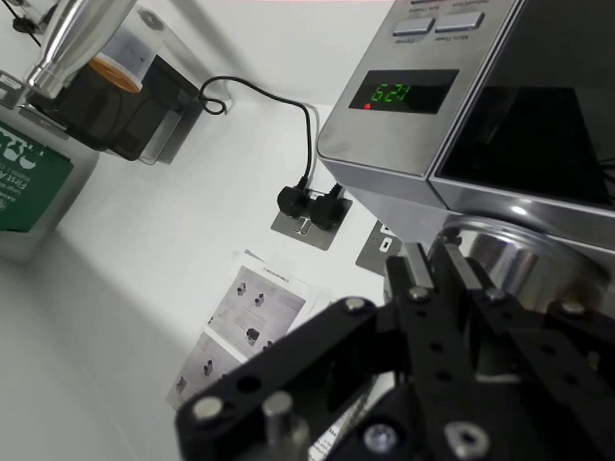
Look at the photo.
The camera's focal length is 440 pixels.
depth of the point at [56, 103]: 944 mm.
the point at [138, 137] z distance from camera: 1062 mm.
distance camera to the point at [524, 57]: 176 mm.
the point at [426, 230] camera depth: 235 mm.
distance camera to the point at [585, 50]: 160 mm.
